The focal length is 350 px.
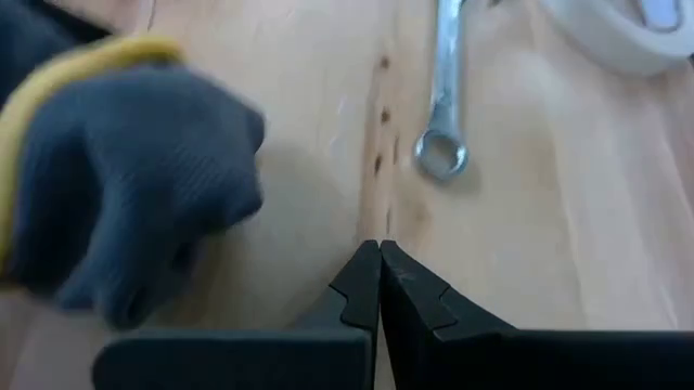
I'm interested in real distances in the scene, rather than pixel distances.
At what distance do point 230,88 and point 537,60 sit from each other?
5.99 inches

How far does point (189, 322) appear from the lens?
87mm

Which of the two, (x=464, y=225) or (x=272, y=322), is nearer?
(x=272, y=322)

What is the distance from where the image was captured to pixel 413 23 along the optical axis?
15.5cm

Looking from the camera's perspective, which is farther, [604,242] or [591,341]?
[604,242]

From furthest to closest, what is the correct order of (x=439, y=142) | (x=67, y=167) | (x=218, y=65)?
(x=439, y=142) → (x=218, y=65) → (x=67, y=167)

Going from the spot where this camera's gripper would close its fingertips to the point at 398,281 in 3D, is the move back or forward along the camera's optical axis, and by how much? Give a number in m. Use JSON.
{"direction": "back", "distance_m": 0.031}

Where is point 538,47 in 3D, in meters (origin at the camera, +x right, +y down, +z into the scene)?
(0.098, -0.078, 0.181)

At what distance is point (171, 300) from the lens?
0.086 metres

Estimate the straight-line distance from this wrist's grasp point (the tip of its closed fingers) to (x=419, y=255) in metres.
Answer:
0.016

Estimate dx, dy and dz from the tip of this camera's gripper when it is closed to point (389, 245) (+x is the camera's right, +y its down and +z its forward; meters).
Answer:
(0.002, -0.005, -0.007)

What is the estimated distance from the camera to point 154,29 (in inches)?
4.43

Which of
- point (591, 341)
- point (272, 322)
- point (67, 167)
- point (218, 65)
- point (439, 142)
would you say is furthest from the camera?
point (439, 142)

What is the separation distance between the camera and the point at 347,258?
107 mm

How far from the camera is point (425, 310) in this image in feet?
0.212

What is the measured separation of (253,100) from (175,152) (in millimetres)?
55

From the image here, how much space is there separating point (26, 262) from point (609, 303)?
7.07 inches

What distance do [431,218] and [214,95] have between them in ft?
0.265

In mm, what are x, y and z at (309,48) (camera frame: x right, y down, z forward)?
(-15, -56, 131)

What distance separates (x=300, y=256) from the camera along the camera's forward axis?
101mm

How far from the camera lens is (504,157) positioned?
14.5cm

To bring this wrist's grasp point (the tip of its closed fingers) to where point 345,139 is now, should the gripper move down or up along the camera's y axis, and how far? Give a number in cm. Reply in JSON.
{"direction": "up", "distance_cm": 3.9}

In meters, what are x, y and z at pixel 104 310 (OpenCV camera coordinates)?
(-0.046, 0.021, 0.065)

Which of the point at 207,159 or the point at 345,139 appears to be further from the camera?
the point at 345,139

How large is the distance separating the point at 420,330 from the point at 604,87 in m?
0.195

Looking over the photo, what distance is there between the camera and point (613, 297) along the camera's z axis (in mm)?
138

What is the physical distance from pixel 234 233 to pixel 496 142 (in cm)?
11.1
